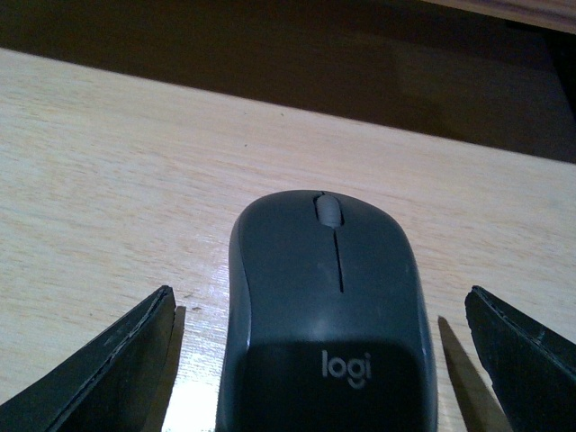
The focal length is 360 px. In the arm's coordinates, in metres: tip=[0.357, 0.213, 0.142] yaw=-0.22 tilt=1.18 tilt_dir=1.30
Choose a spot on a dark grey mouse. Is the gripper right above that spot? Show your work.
Dark grey mouse: pixel (328, 306)
Where the gripper would land: (316, 300)
Gap right in the picture ≈ 0.000 m
Gap up in the picture ≈ -0.006 m
Picture right, in the arm's axes = (cos(yaw), sin(yaw)) = (cos(-0.22), sin(-0.22)) = (0.976, -0.218)
Picture up, in the arm's axes = (-sin(yaw), cos(yaw)) = (0.218, 0.976)
Move = gap right * picture right + gap up * picture up = 0.000 * (0.976, -0.218) + (-0.006) * (0.218, 0.976) = (-0.001, -0.006) m
Goal = tip + move = (0.357, 0.213) + (-0.001, -0.006) = (0.356, 0.207) m
Length of the move = sqrt((-0.001)^2 + (-0.006)^2) = 0.006 m
Lined up (within 0.02 m)? 0.006 < 0.02, so yes
